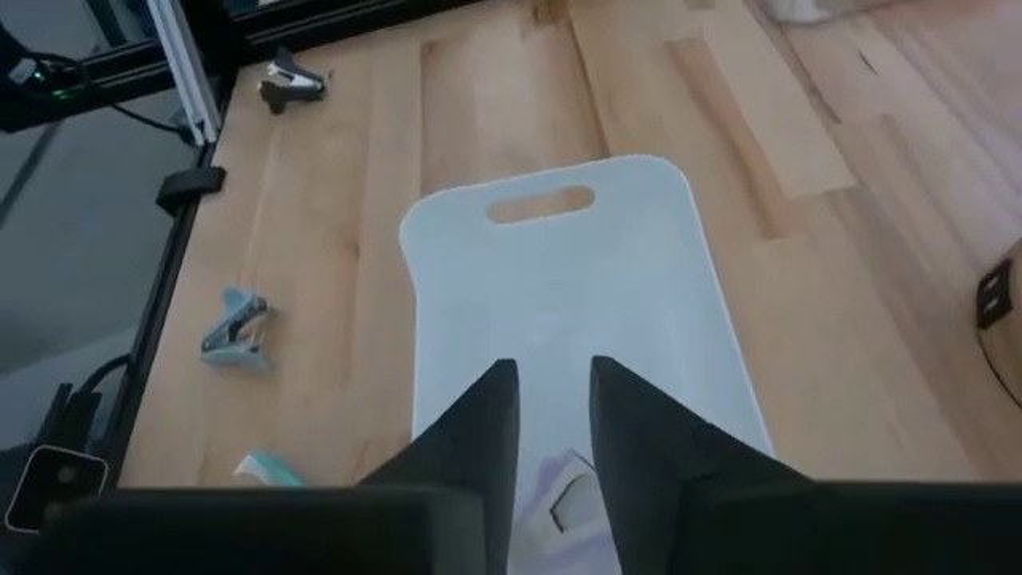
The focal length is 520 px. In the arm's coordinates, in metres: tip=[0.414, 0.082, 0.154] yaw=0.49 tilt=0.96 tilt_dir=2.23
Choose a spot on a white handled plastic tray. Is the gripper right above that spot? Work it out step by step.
White handled plastic tray: pixel (562, 288)
Going straight down, the gripper lands at: (608, 518)
Offset right in the picture ~ -0.014 m
Offset up in the picture ~ 0.125 m
Picture right, in the arm's axes = (cos(yaw), sin(yaw)) = (cos(0.49), sin(0.49)) = (0.882, 0.471)
Picture up, in the arm's axes = (-sin(yaw), cos(yaw)) = (-0.471, 0.882)
Move = offset right * picture right + offset up * picture up = -0.014 * (0.882, 0.471) + 0.125 * (-0.471, 0.882) = (-0.071, 0.104) m
New position = tip + move = (0.414, 0.082) + (-0.071, 0.104) = (0.343, 0.186) m
Distance to move = sqrt((-0.071)**2 + 0.104**2) = 0.126 m
Lined up (within 0.02 m)? 0.126 >= 0.02, so no
